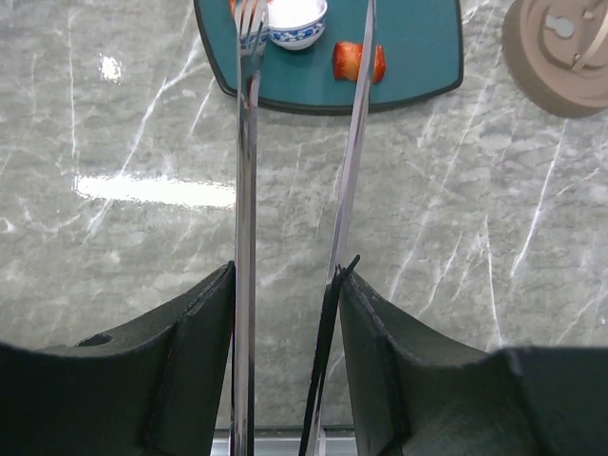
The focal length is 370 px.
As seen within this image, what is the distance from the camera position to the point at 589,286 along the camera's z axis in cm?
28.5

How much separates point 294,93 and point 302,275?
0.394ft

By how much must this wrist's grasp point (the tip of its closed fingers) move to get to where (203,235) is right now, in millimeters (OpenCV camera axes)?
(-59, -15, 95)

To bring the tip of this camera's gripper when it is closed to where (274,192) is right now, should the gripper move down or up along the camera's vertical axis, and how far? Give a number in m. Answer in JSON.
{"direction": "up", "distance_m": 0.044}

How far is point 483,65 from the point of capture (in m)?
0.290

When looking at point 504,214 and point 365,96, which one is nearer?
point 365,96

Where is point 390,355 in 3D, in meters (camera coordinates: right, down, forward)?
(0.016, 0.023, 0.067)

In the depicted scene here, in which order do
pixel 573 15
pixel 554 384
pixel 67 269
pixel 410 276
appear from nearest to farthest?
pixel 554 384 → pixel 67 269 → pixel 410 276 → pixel 573 15

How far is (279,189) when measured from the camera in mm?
255

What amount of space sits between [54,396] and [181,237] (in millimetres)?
202

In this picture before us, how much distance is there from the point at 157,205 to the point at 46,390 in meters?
0.209

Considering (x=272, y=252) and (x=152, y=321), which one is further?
(x=272, y=252)

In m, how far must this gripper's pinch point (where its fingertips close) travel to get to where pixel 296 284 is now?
0.103

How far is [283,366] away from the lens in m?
0.244

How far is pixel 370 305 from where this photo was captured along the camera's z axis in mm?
101

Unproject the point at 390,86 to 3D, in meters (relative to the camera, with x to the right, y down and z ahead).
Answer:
(0.061, -0.099, 0.255)

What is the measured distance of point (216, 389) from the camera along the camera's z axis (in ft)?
0.382

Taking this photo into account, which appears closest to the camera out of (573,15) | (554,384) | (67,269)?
(554,384)

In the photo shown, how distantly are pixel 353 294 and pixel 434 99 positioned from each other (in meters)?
0.222

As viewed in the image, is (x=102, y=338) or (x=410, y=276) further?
(x=410, y=276)

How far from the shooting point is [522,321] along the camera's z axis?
273 millimetres

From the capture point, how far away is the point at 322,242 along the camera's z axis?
256 millimetres

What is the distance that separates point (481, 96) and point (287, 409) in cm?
27.0

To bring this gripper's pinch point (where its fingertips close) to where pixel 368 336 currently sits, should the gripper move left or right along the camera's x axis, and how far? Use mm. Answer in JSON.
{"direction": "right", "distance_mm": 21}

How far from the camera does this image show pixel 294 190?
25.7 centimetres

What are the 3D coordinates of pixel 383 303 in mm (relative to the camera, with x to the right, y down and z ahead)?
(23, 20, 104)

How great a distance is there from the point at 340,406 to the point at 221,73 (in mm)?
229
